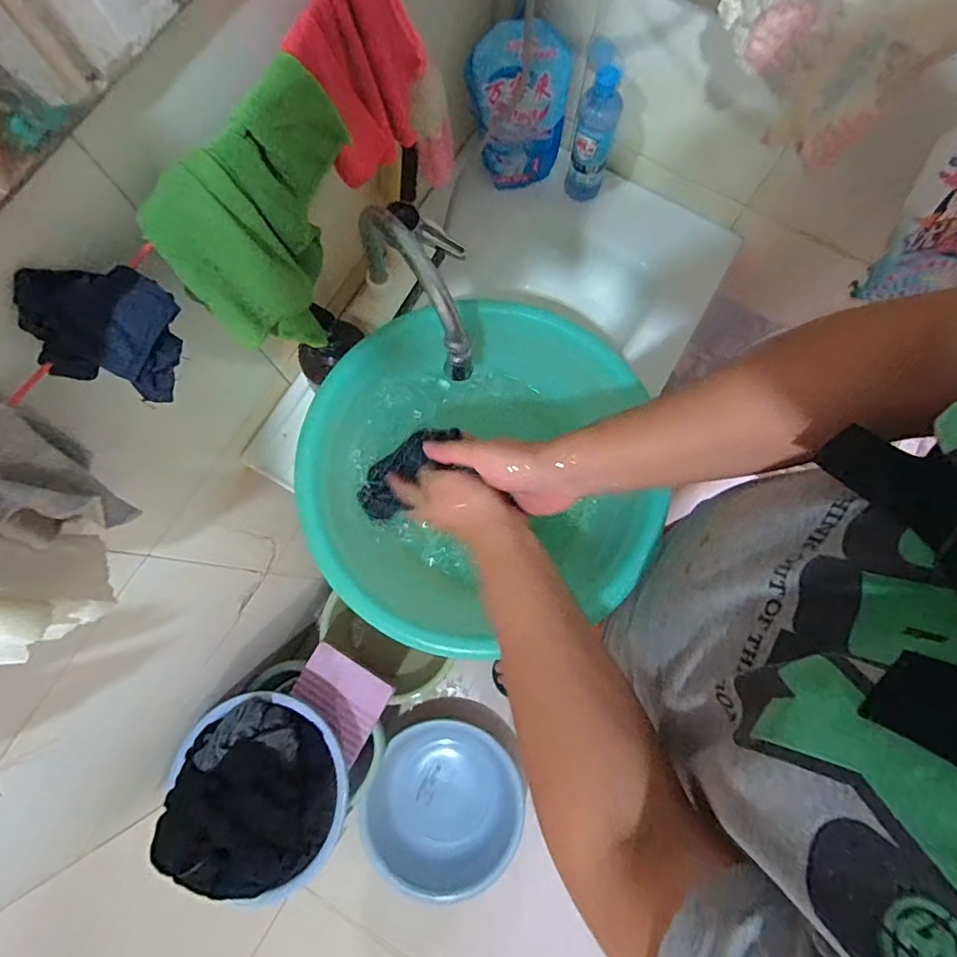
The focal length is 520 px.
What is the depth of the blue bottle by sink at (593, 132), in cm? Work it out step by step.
Opposite edges: (612, 62), (576, 201)
Actual span ≈ 17.9 cm
Span in the image = sqrt((612 - 576)^2 + (201 - 62)^2) = 144 px
Depth = focal length * actual span / span in the image = 520 * 17.9 / 144 = 64.6 cm
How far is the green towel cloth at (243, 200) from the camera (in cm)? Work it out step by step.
Opposite edges: (278, 52), (278, 338)
Actual span ≈ 22.3 cm
Span in the image = 338 - 52 = 286 px
Depth = focal length * actual span / span in the image = 520 * 22.3 / 286 = 40.5 cm
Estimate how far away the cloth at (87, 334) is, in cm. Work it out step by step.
Opposite edges: (16, 310), (179, 310)
Actual span ≈ 10.8 cm
Span in the image = 179 - 16 = 163 px
Depth = focal length * actual span / span in the image = 520 * 10.8 / 163 = 34.5 cm
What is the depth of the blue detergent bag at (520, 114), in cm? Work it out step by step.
Opposite edges: (532, 18), (502, 189)
Actual span ≈ 21.6 cm
Span in the image = sqrt((532 - 502)^2 + (189 - 18)^2) = 174 px
Depth = focal length * actual span / span in the image = 520 * 21.6 / 174 = 64.6 cm
